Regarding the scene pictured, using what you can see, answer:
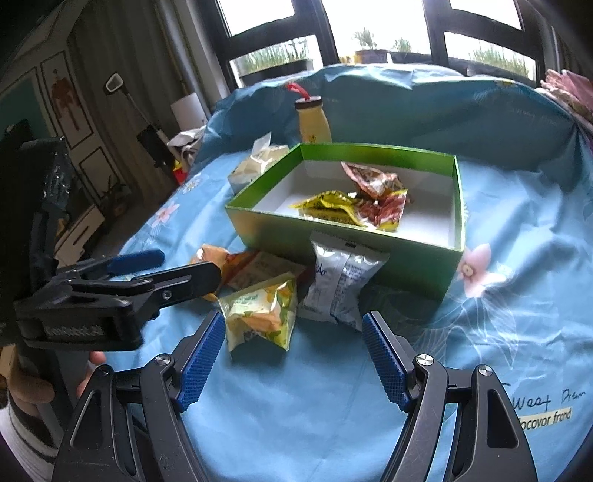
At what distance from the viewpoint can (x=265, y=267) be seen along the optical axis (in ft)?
0.911

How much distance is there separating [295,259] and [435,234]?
18.3cm

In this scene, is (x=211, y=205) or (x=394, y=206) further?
(x=211, y=205)

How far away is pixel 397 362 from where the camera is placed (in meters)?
0.073

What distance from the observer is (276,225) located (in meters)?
0.247

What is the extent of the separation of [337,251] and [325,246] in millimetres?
13

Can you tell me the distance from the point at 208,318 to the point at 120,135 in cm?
238.7

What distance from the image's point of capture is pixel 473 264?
203 mm

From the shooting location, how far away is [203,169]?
621 mm

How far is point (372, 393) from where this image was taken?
0.506ft

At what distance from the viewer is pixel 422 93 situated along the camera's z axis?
366mm

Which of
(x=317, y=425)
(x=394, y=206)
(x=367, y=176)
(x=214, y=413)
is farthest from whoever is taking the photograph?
(x=367, y=176)

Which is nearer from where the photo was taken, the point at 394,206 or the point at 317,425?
the point at 317,425

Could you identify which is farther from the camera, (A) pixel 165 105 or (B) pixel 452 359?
(A) pixel 165 105

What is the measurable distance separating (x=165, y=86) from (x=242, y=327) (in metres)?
1.563

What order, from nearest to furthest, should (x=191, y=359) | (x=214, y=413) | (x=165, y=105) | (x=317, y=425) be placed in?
(x=191, y=359), (x=317, y=425), (x=214, y=413), (x=165, y=105)

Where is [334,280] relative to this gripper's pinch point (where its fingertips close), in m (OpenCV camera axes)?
(0.032, -0.015, 0.057)

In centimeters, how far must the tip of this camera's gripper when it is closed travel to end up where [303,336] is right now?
9.2

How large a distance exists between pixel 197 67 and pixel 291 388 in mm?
1569

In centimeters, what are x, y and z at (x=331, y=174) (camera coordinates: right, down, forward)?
(6.7, -14.3, 39.1)

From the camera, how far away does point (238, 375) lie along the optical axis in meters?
0.194

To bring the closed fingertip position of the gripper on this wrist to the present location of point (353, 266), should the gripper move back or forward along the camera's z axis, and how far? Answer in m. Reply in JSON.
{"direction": "forward", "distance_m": 0.056}

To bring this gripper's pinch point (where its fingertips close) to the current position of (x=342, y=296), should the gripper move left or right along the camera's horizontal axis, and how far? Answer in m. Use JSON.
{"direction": "right", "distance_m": 0.038}

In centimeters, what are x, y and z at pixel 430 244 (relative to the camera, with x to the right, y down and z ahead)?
(10.8, -0.8, 15.9)

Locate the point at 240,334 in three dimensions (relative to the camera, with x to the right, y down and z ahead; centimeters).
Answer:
(-5.2, 7.8, 20.8)

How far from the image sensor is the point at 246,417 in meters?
0.161

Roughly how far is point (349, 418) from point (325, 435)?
0.078ft
